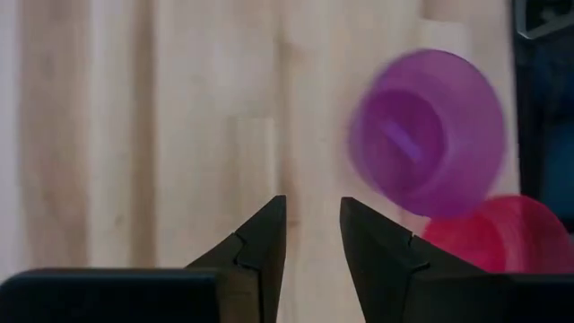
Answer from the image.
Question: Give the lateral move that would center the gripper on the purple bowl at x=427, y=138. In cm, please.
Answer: right 11.1

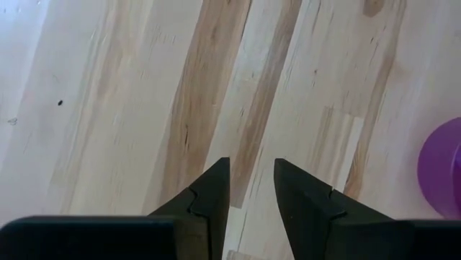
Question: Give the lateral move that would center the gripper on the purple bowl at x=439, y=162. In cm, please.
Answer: right 16.4

